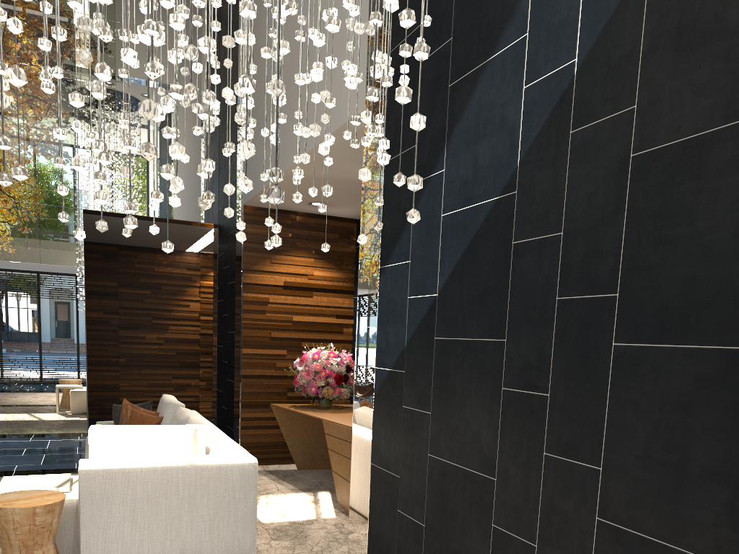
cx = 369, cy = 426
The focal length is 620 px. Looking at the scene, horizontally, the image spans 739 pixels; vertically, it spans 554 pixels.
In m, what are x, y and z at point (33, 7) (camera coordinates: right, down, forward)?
(-3.19, -3.97, 5.90)

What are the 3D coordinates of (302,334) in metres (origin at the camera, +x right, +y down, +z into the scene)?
(-0.75, -1.03, 6.95)

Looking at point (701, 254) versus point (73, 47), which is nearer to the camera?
point (701, 254)

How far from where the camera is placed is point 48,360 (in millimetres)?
7197

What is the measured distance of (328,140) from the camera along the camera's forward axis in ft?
8.03

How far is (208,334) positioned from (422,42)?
31.0 ft

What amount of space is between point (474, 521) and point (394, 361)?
1060mm

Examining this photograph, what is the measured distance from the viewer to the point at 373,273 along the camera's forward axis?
3.55 meters

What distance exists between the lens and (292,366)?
6950mm

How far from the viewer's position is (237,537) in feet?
12.9

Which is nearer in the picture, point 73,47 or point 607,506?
point 607,506

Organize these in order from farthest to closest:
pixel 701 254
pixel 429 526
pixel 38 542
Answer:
pixel 38 542
pixel 429 526
pixel 701 254

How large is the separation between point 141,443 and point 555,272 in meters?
2.72

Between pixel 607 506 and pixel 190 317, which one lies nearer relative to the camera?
pixel 607 506

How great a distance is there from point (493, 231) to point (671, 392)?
1071mm

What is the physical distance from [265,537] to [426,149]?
281 cm

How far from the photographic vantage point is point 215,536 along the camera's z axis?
3.88 meters

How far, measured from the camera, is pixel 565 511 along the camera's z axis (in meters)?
2.14

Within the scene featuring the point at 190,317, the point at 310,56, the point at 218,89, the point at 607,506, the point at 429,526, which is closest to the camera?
the point at 607,506

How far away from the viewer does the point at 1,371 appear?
702cm

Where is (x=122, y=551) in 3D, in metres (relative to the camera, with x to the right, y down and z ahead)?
(-1.45, 0.74, 3.66)

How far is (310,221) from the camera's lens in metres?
6.81

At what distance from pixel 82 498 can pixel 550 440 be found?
8.70ft
